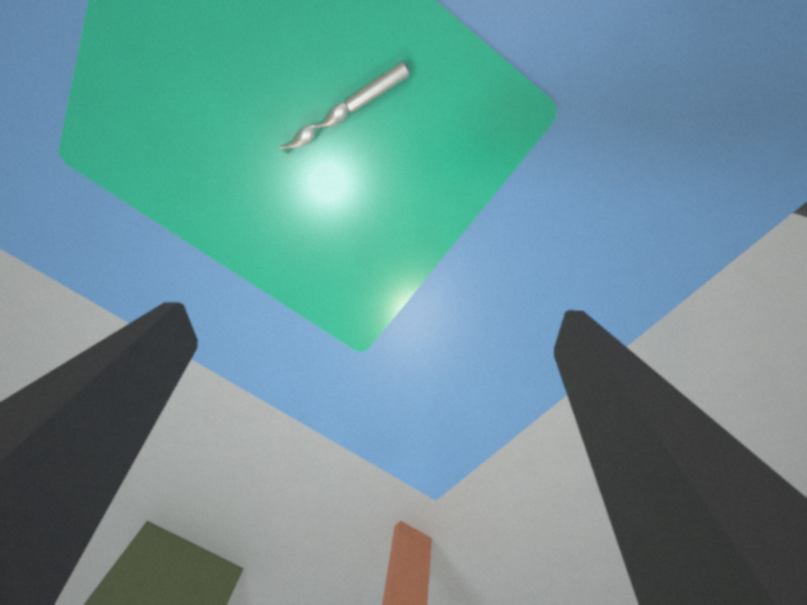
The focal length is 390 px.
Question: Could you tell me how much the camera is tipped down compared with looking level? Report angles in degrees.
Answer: 62

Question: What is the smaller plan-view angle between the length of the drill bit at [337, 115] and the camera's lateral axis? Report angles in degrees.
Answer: 29

